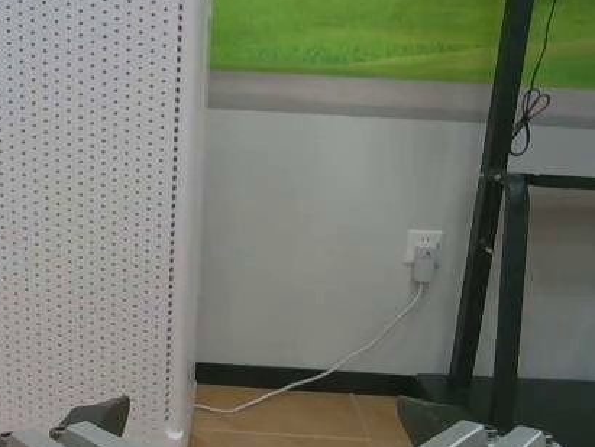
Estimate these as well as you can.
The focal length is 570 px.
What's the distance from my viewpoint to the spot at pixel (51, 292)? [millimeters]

841 mm

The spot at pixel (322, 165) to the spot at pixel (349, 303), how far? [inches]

13.6 in

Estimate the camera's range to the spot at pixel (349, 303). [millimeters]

1426 mm

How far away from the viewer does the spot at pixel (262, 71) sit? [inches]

52.4 in

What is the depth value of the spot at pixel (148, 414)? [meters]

0.880 m

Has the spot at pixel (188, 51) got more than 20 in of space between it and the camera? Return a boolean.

True

